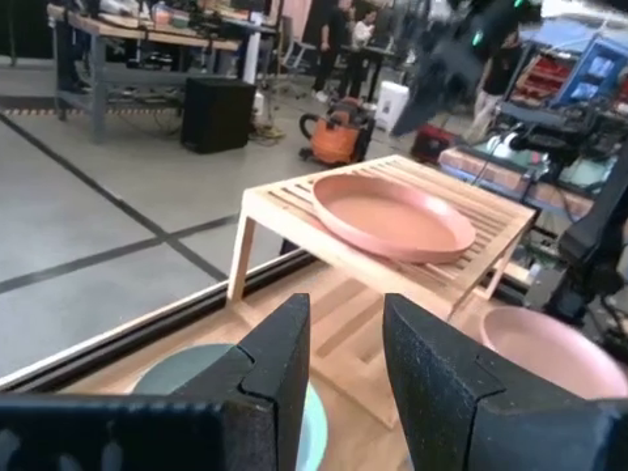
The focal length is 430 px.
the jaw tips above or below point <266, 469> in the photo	above
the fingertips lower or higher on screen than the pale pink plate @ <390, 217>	lower
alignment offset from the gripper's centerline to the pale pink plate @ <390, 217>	8 centimetres right; 9 centimetres down
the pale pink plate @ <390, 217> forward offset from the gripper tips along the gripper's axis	38 centimetres
